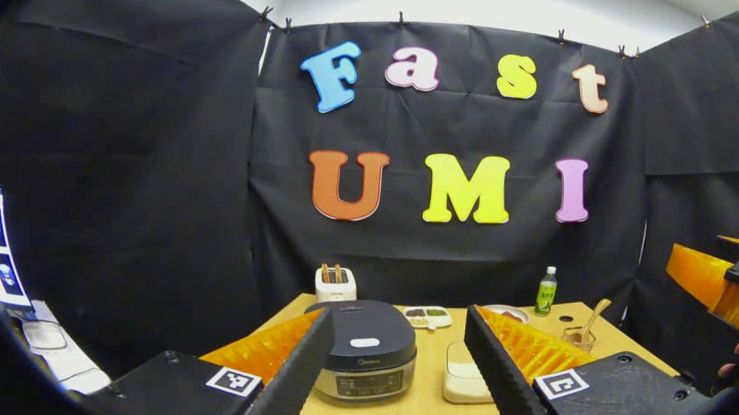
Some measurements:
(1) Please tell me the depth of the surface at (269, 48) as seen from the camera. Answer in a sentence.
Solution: That's 1.108 metres.
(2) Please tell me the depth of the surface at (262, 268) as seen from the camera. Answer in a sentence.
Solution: That's 1.176 metres.
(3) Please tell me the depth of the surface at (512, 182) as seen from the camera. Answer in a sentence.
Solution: That's 0.996 metres.
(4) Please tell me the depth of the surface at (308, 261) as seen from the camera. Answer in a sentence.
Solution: That's 1.127 metres.
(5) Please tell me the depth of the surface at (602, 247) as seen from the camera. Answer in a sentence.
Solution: That's 0.885 metres.
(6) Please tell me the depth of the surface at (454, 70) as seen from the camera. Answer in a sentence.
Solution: That's 1.020 metres.
